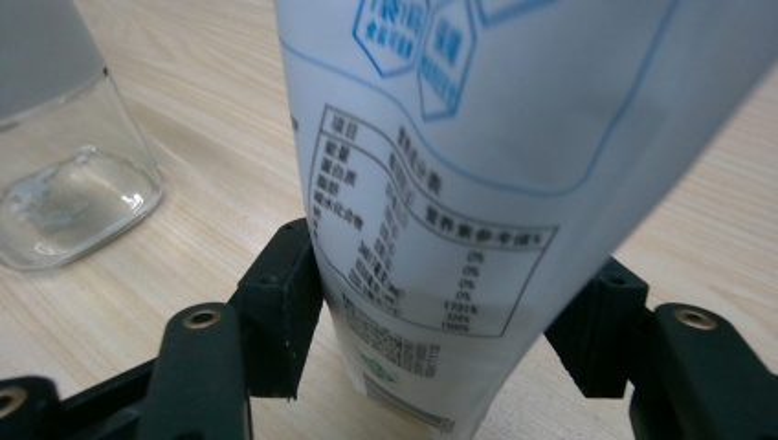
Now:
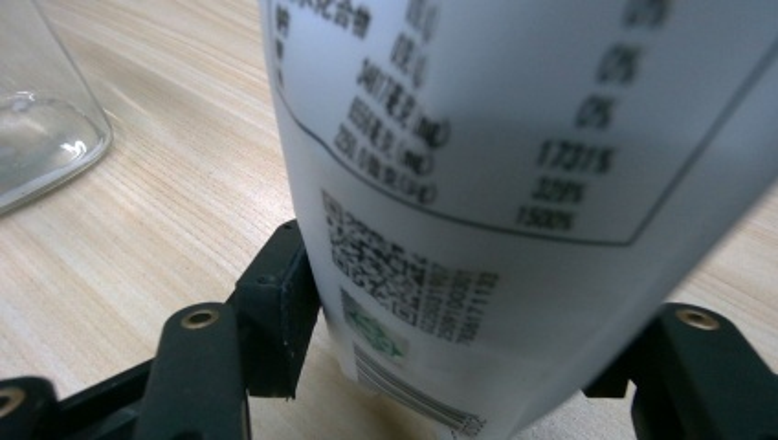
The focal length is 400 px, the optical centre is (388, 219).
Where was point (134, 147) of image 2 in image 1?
[182, 196]
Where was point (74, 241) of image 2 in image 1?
[142, 276]
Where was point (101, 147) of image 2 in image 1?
[156, 197]
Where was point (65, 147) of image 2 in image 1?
[127, 199]
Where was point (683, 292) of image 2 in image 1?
hidden
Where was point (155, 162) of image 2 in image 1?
[199, 208]
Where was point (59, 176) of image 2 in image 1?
[125, 223]
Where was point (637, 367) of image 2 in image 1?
on the gripper
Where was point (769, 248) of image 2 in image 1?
[701, 269]
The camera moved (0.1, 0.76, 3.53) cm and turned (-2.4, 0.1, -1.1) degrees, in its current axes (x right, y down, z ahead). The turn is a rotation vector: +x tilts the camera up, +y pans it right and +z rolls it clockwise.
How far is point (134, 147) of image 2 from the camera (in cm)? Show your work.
Same point in image 1: (182, 196)
Lens distortion: small
Corrected for the turn = (182, 196) rotated by (2.4, -0.1, 1.1) degrees = (181, 175)
Shift in x = 181 - 134 = 47 px
Pixels from centre = 181 - 388 = -207 px
Depth = (focal length * move right - pixels from centre * move ahead) / shift = (400 * 0.1 - (-207) * 3.53) / 47 = (40 - (-730.71)) / 47 = 770.71 / 47 = 16.4 cm
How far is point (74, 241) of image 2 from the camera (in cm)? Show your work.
Same point in image 1: (142, 276)
Lens distortion: small
Corrected for the turn = (142, 276) rotated by (2.4, -0.1, 1.1) degrees = (141, 254)
Shift in x = 141 - 74 = 67 px
Pixels from centre = 141 - 388 = -247 px
Depth = (focal length * move right - pixels from centre * move ahead) / shift = (400 * 0.1 - (-247) * 3.53) / 67 = (40 - (-871.91)) / 67 = 911.91 / 67 = 13.6 cm
